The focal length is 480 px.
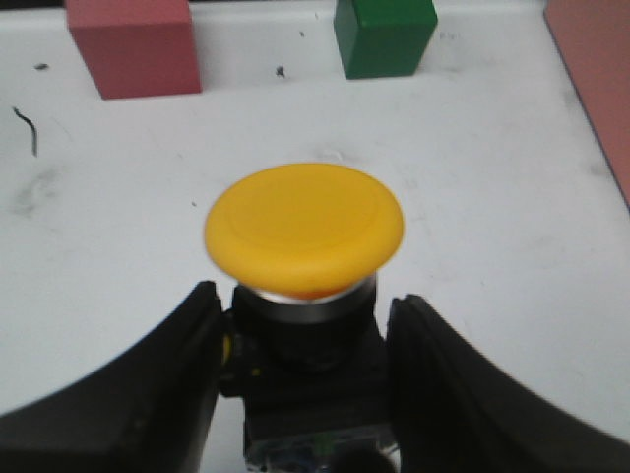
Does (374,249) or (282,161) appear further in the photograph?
(282,161)

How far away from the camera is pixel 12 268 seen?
248 mm

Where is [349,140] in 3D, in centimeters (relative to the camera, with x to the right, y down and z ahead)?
(2.2, -4.7, 30.6)

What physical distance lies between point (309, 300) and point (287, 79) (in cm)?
24.3

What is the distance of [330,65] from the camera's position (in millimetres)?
325

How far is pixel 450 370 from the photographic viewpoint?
8.4 centimetres

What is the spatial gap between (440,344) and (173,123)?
0.24 meters

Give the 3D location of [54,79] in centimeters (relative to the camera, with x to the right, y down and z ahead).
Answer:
(-15.7, -8.1, 29.3)

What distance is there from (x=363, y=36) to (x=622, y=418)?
0.833ft

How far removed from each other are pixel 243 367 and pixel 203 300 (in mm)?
18

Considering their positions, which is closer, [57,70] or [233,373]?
[233,373]

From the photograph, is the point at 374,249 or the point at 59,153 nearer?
the point at 374,249

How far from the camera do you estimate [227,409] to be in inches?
9.26

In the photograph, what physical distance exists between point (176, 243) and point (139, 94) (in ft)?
0.32

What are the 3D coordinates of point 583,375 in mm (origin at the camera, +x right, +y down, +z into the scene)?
(145, 88, 265)

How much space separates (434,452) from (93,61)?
0.837ft

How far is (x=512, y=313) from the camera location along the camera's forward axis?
10.77 inches

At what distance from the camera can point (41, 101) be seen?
0.29 metres

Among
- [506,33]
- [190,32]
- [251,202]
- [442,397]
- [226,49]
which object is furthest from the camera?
[506,33]

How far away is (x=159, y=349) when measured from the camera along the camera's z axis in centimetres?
8.7

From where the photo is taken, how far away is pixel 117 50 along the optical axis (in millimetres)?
255

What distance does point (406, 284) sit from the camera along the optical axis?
0.894 feet

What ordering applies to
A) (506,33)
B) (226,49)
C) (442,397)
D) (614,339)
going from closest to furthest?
(442,397)
(614,339)
(226,49)
(506,33)
